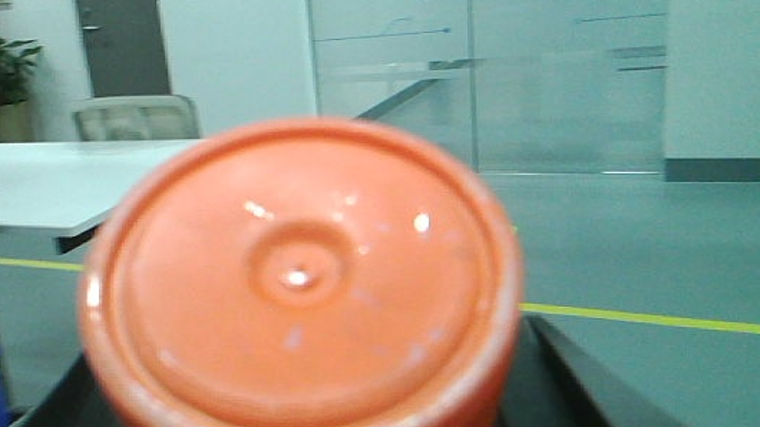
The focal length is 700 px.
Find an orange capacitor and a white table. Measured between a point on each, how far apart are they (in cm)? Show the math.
Orange capacitor: at (301, 311), depth ≈ 7.7 cm
White table: at (70, 186), depth ≈ 164.3 cm
Offset across the image ≈ 55.4 cm
Depth offset = 164.3 - 7.7 = 156.6 cm
Straight-line distance = √(offset across the image² + depth offset²) = √(55.4² + 156.6²) = 166.1 cm
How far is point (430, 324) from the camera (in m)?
0.07
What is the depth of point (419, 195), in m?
0.09
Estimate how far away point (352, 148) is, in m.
0.09
